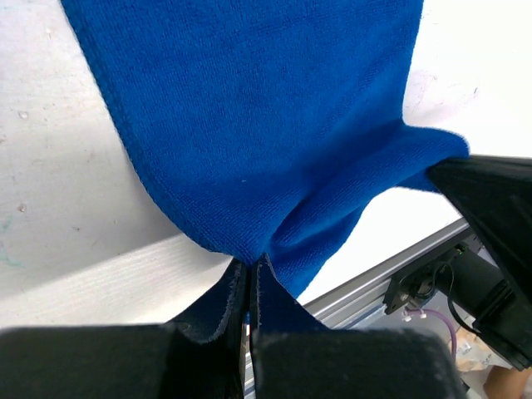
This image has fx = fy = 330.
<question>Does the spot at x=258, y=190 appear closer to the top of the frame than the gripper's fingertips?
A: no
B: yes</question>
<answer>B</answer>
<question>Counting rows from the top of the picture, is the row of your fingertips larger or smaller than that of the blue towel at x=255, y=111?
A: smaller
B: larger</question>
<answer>B</answer>
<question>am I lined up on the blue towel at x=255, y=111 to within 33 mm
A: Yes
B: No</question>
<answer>B</answer>
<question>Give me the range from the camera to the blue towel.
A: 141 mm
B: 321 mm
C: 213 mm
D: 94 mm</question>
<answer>A</answer>
